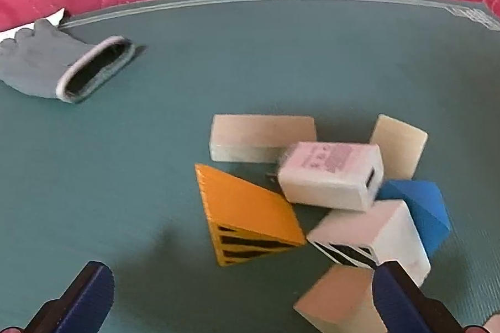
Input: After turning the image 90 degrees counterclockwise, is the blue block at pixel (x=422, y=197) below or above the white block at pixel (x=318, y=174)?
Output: above
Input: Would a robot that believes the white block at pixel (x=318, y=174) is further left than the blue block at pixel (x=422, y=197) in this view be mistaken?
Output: no
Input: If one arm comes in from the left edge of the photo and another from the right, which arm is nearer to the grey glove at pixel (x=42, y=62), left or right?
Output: left
